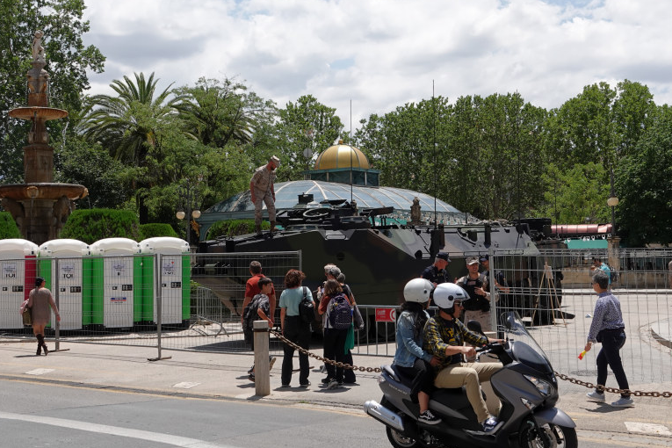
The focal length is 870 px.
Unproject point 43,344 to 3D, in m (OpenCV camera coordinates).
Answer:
(-5.43, 2.24, 16.49)

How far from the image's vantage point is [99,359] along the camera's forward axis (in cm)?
1575

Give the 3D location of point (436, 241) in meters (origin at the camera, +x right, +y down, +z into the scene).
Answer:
(1.99, 0.34, 17.21)

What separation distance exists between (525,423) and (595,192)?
5701 centimetres

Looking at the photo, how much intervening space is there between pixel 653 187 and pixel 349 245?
39.6 m

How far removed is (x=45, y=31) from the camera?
51.9 metres

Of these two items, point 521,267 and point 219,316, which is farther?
point 219,316

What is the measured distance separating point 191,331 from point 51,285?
5095 millimetres

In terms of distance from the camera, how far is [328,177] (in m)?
63.3

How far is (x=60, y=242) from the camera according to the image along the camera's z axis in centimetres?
2087

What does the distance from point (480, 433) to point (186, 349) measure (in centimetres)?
1026

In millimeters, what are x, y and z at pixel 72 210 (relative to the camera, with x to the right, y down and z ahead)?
(-8816, -463, 29576)

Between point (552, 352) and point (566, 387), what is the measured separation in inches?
51.9

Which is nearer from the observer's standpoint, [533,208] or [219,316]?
[219,316]

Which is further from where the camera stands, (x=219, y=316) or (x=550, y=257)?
(x=219, y=316)

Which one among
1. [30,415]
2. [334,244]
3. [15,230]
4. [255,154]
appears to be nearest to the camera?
[30,415]

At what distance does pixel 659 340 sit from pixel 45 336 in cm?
1327

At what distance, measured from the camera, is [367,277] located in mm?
16582

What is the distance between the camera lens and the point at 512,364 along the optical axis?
22.0ft

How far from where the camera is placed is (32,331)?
20.2m

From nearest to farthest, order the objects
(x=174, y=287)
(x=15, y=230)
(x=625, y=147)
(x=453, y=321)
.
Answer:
(x=453, y=321)
(x=174, y=287)
(x=15, y=230)
(x=625, y=147)

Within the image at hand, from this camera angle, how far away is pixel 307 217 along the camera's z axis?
18167 millimetres

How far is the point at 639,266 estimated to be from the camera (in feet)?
34.2
